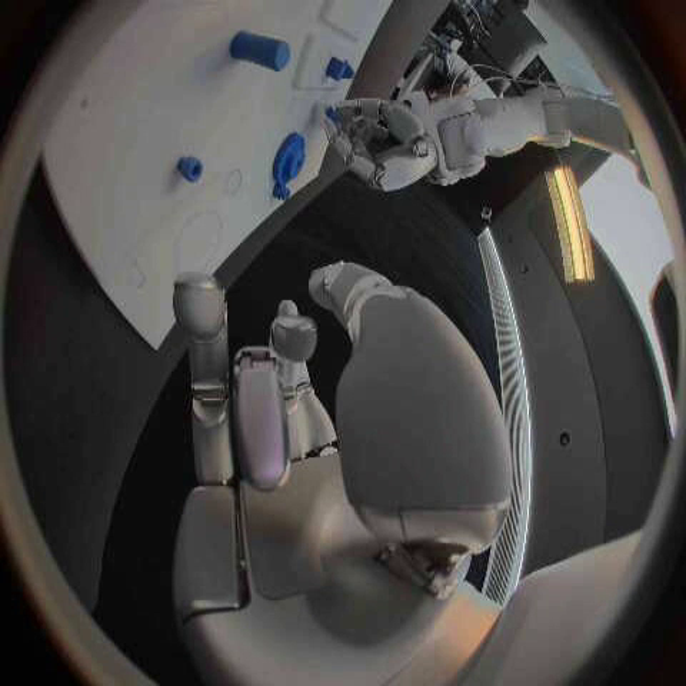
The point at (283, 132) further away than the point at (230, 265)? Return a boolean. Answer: false
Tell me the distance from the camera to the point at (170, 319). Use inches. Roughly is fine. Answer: 6 inches
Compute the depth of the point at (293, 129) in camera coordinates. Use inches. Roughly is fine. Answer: 7 inches
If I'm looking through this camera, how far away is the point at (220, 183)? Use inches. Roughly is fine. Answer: 6 inches
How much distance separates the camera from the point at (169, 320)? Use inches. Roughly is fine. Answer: 6 inches
